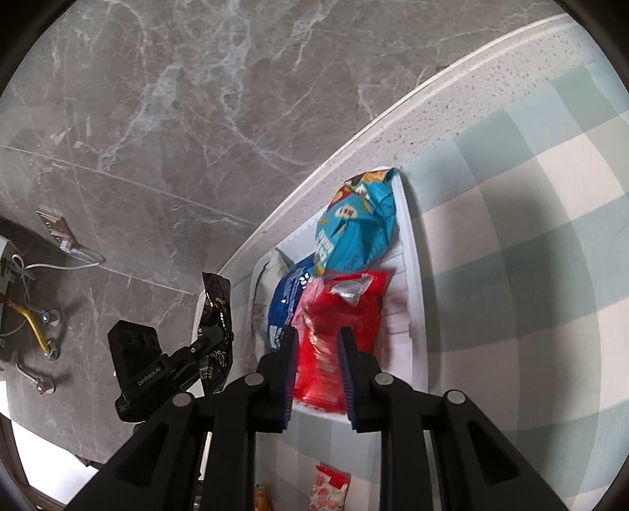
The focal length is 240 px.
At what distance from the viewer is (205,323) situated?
0.806ft

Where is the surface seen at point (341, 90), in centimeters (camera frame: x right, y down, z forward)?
(1.9, -13.5, 14.2)

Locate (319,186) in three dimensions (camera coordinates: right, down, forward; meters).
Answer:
(0.004, -0.083, 0.226)

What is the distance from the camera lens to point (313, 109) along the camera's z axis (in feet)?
0.52

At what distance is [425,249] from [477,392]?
108 mm

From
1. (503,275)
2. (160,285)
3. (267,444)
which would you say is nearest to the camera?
(503,275)

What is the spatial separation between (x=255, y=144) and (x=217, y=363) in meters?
0.23

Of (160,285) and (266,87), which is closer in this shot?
(266,87)

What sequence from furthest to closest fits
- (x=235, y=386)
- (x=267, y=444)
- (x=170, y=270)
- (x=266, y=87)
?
(x=170, y=270) > (x=267, y=444) > (x=266, y=87) > (x=235, y=386)

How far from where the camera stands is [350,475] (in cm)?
15.1

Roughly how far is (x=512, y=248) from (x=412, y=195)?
9.7 centimetres

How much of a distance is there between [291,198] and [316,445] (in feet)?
0.88

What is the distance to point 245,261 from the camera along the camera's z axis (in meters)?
0.39

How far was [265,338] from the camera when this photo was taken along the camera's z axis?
0.28 metres

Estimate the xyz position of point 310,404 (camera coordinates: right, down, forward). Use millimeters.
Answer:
(-3, 100, 161)

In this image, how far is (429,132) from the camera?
5.92 inches

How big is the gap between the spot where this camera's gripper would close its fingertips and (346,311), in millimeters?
48

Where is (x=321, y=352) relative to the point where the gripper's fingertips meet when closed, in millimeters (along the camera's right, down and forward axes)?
(3, 20, 32)

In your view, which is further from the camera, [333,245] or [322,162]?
[322,162]

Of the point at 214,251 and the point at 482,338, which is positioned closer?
the point at 482,338

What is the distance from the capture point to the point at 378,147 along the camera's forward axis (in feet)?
0.57

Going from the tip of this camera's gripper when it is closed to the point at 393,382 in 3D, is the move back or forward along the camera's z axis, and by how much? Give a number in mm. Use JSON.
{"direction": "back", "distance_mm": 56}

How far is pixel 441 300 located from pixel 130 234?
18.58 inches

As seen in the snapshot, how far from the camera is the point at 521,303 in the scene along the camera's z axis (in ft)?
0.32

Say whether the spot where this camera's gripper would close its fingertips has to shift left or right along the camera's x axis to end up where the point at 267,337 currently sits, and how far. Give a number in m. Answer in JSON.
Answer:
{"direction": "left", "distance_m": 0.056}

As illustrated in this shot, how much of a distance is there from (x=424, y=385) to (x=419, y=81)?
0.20m

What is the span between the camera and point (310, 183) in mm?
230
